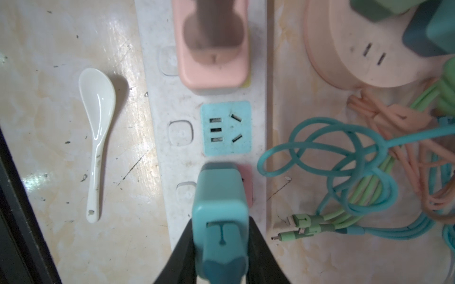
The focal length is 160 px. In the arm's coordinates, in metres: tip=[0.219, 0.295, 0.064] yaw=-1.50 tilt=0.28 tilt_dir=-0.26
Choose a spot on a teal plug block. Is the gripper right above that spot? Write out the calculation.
Teal plug block: at (220, 205)
Going straight down, the gripper lands at: (213, 179)
Offset right in the picture: about 0.000 m
Offset up in the picture: about 0.024 m, after correcting for the viewing angle (in raw pixels, the point is below the landing spot)
Picture right, in the arm's axes = (cos(yaw), sin(yaw)) = (cos(-1.50), sin(-1.50)) = (0.071, -0.997)
Picture up, in the arm's axes = (-sin(yaw), cos(yaw)) = (0.997, 0.071)
Move = offset right * picture right + offset up * picture up = 0.000 * (0.071, -0.997) + 0.024 * (0.997, 0.071) = (0.024, 0.002) m
Target = tip + move = (0.219, 0.295) + (0.024, 0.002) = (0.243, 0.297) m
Distance to move = sqrt(0.024^2 + 0.002^2) = 0.024 m
Lined up (within 0.02 m)? 0.024 >= 0.02, so no
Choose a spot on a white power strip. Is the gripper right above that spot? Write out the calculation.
White power strip: at (176, 104)
Going straight down, the gripper lands at: (213, 179)
Offset right in the picture: about -0.024 m
Offset up in the picture: about 0.066 m
Picture right, in the arm's axes = (cos(yaw), sin(yaw)) = (cos(-1.50), sin(-1.50)) = (0.071, -0.997)
Picture up, in the arm's axes = (-sin(yaw), cos(yaw)) = (0.997, 0.071)
Move = offset right * picture right + offset up * picture up = -0.024 * (0.071, -0.997) + 0.066 * (0.997, 0.071) = (0.064, 0.029) m
Target = tip + move = (0.219, 0.295) + (0.064, 0.029) = (0.283, 0.324) m
Distance to move = sqrt(0.064^2 + 0.029^2) = 0.070 m
Lined up (within 0.02 m)? 0.070 >= 0.02, so no
